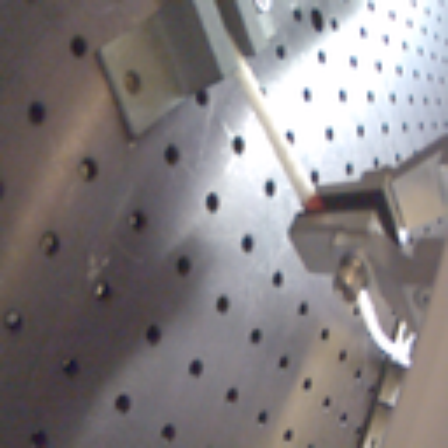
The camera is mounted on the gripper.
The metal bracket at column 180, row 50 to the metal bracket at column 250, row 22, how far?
The straight-line distance between the metal bracket at column 180, row 50 and the metal bracket at column 250, row 22 is 2.9 centimetres.
